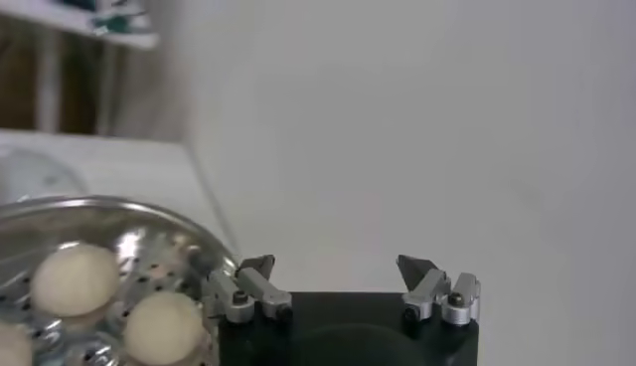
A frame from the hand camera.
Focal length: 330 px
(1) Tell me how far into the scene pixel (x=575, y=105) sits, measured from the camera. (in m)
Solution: 0.266
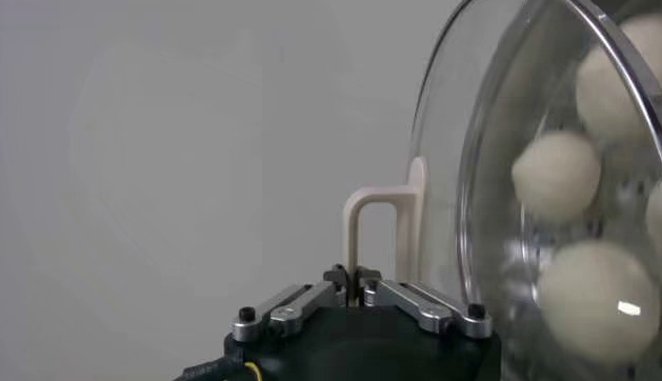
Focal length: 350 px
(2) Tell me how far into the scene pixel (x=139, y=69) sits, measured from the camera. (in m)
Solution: 0.509
